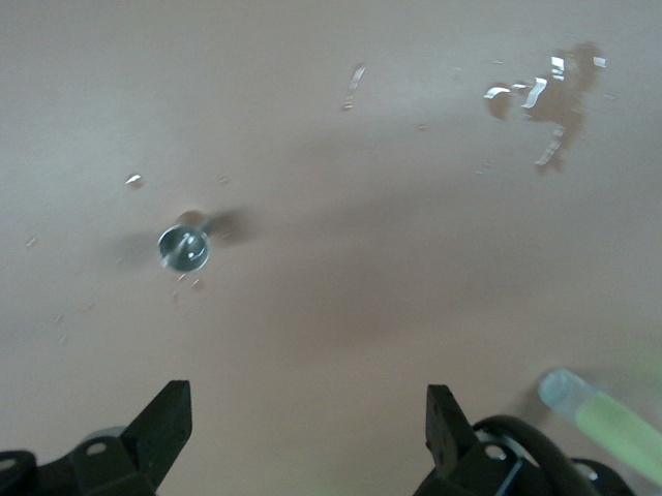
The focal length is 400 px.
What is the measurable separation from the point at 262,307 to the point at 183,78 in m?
0.299

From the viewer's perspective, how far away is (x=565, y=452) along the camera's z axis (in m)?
0.771

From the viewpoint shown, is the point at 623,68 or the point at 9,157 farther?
the point at 623,68

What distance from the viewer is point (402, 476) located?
0.685m

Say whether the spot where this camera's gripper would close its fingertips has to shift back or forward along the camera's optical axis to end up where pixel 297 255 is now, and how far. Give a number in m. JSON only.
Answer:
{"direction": "forward", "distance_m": 0.378}

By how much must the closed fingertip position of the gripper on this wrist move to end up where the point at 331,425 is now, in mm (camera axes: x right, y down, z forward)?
(6, 207, 458)

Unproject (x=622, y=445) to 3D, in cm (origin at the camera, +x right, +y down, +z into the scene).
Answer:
(40.8, 27.4, 56.3)

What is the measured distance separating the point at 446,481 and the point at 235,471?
2.006 feet

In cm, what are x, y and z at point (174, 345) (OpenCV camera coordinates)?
(-21.2, 12.4, 53.0)

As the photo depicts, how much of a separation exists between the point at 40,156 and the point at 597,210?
2.573 feet

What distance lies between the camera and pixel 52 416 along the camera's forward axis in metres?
0.513

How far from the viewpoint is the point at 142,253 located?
492 millimetres

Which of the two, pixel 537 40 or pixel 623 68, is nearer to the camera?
pixel 537 40

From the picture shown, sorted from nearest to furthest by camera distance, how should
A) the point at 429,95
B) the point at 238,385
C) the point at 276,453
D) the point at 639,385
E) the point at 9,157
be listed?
the point at 9,157, the point at 429,95, the point at 238,385, the point at 276,453, the point at 639,385

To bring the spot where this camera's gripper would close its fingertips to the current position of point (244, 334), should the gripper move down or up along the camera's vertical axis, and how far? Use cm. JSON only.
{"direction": "down", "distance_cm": 5.0}

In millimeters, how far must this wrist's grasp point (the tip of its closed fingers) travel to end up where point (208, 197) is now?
384

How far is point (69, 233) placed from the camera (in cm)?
46.7

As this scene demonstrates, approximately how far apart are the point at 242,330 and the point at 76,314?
0.668ft

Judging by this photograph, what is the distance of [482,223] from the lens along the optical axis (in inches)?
23.67

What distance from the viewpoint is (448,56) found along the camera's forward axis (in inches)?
20.71

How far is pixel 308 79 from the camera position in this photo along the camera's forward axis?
1.609 ft

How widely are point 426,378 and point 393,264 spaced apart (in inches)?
8.22

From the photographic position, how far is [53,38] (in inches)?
16.47

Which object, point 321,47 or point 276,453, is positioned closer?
point 321,47

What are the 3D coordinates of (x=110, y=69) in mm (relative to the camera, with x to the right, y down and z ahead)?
(-246, -201, 437)

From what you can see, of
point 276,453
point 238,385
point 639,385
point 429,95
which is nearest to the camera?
point 429,95

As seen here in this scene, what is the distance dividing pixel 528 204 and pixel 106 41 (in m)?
0.595
